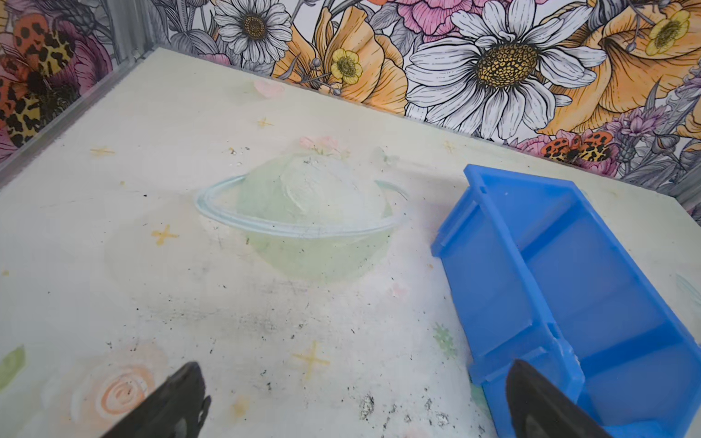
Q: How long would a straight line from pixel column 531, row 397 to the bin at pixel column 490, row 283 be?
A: Close to 23.0cm.
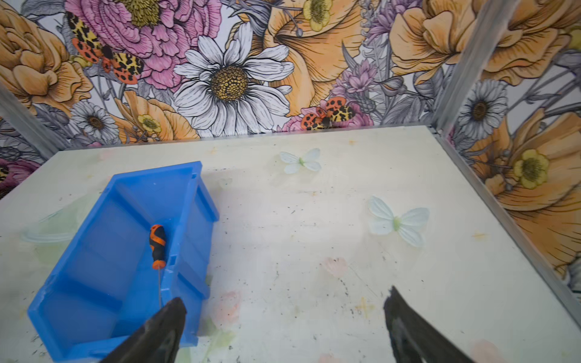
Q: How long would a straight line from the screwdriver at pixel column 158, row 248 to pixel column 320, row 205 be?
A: Close to 30.2cm.
